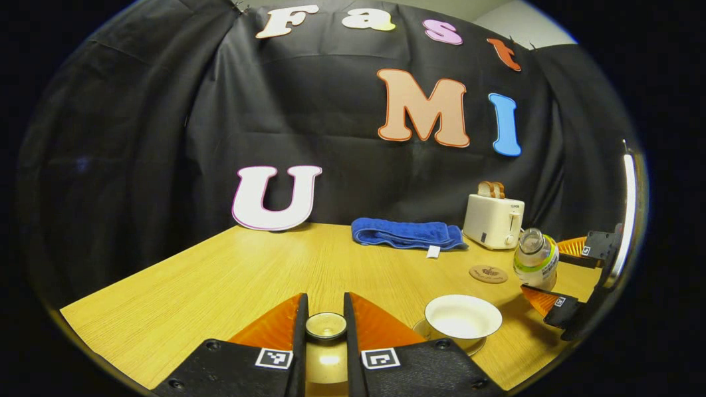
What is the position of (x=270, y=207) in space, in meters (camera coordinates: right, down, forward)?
(-0.339, 0.040, 0.828)

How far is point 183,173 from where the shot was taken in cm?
70.8

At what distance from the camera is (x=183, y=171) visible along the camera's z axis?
708mm

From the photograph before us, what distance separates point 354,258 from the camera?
477mm

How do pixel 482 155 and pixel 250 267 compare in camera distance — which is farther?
pixel 482 155

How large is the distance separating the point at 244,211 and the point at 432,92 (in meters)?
0.889

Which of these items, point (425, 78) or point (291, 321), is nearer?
point (291, 321)

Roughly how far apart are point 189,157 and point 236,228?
0.489 meters

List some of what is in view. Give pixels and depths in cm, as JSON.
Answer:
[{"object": "teacup lid", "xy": [326, 326], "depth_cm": 10.3}, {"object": "worktop", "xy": [221, 283], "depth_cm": 26.8}, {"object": "coaster", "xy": [488, 274], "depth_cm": 38.3}]

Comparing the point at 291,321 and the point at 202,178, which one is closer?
the point at 291,321

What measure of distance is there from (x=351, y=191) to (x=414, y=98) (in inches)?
19.62

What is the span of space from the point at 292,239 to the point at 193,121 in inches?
30.73

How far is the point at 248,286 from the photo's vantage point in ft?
0.915

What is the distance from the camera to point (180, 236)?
684mm

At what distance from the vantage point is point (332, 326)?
102 millimetres

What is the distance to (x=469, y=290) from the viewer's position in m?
0.324

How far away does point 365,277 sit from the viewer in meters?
0.378

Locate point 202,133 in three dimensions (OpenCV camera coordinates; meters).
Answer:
(-0.649, -0.330, 0.724)
